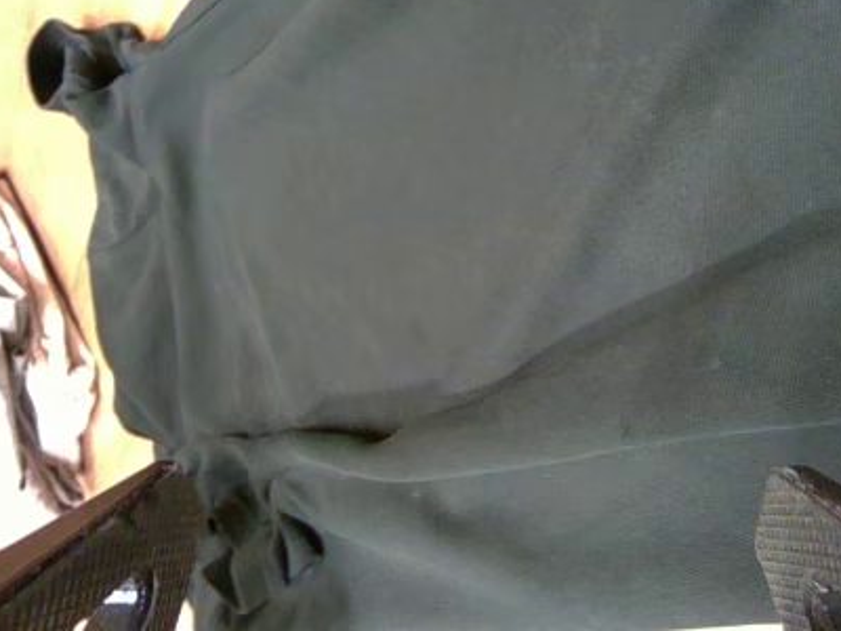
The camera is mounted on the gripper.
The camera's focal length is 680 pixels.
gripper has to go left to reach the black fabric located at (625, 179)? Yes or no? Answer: no
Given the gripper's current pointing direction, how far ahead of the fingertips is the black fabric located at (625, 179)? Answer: Still 107 millimeters.
